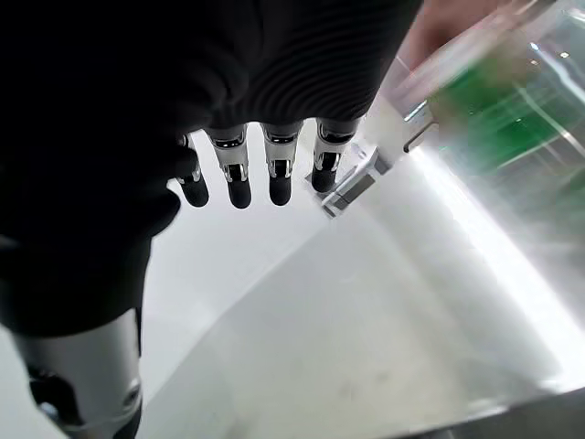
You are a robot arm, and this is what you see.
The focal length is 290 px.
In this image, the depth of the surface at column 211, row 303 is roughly 35 in.
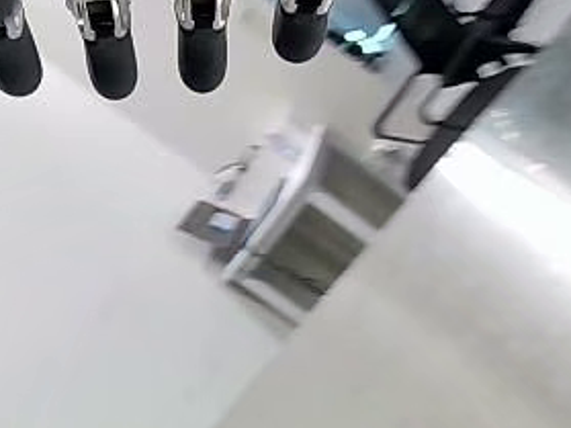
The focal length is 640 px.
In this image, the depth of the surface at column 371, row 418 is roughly 16 in.
